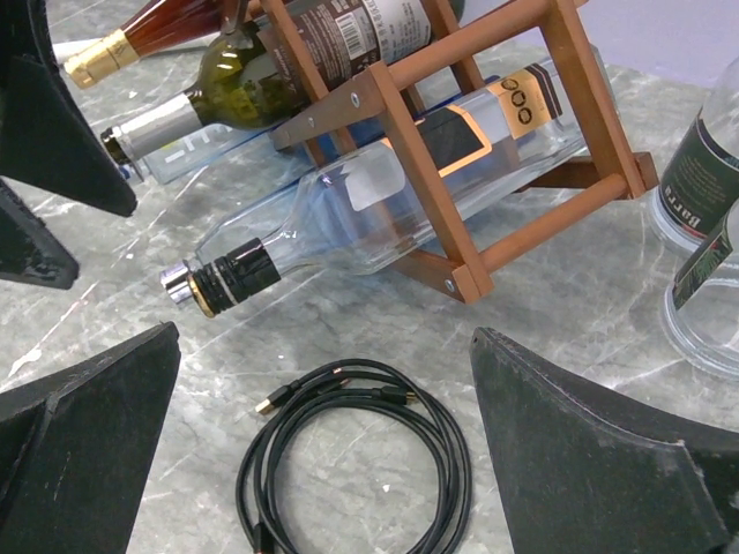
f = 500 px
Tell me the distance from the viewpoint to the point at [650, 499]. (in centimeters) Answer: 6 cm from the camera.
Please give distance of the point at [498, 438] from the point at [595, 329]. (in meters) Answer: Roughly 0.32 m.
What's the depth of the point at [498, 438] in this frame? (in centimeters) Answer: The depth is 12 cm.
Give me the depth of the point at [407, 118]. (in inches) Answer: Somewhere near 9 in.
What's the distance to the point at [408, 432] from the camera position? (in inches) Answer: About 15 in from the camera.
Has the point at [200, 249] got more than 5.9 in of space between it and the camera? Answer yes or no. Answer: yes
